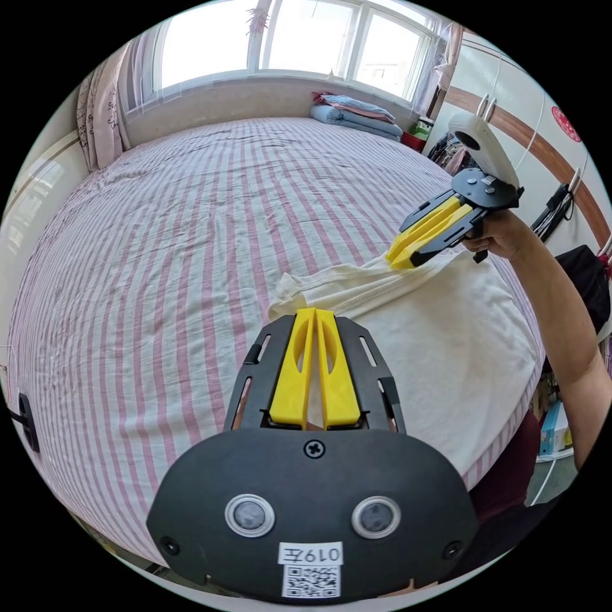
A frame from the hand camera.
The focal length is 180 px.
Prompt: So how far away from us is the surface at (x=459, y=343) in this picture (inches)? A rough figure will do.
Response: Its depth is about 14 inches.

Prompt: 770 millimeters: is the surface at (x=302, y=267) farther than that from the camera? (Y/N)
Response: N

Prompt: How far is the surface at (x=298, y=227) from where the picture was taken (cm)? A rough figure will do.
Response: Estimated at 47 centimeters.

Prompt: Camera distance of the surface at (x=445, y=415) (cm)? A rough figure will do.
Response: I'd estimate 27 centimeters.

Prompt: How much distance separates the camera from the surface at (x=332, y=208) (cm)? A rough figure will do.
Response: Approximately 52 centimeters.

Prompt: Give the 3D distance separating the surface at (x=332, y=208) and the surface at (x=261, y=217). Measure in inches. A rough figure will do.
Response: It comes to 9 inches.

